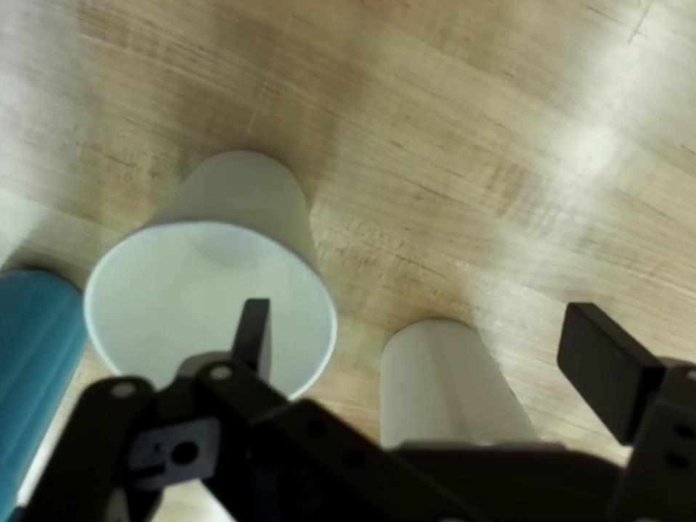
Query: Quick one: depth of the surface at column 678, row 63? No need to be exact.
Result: around 22cm
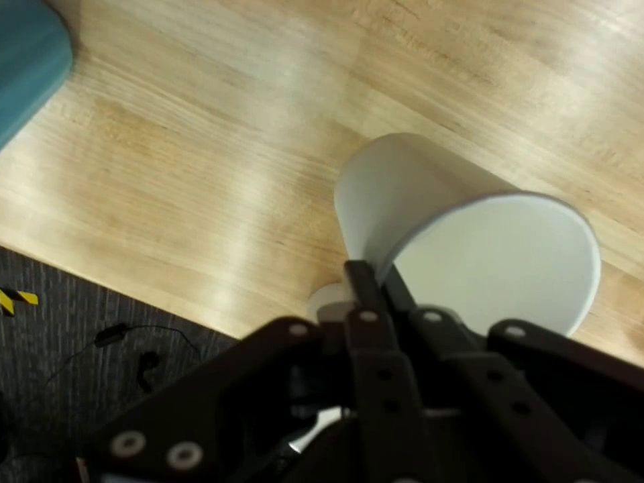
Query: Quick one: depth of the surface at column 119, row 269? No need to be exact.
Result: around 36cm
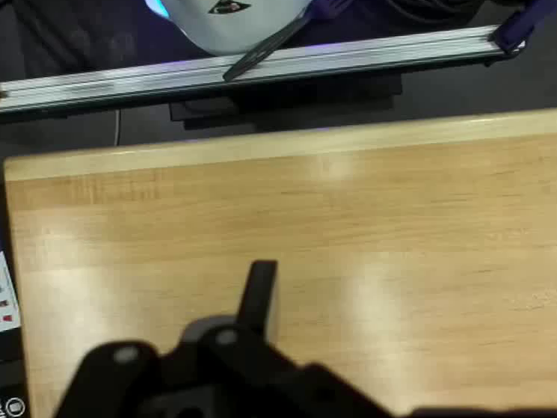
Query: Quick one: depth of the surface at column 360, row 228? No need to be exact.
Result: around 48cm
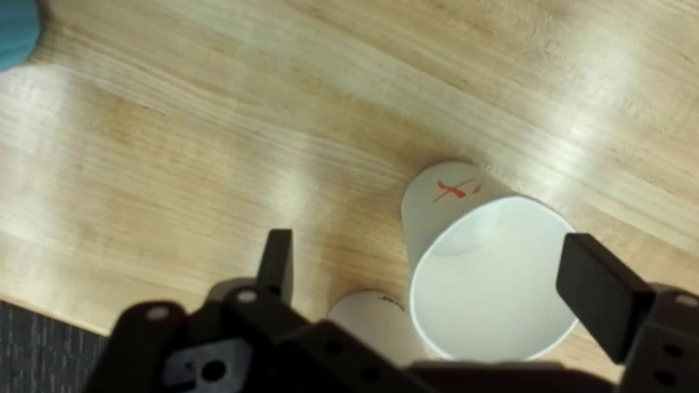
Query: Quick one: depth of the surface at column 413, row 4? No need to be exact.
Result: around 25cm
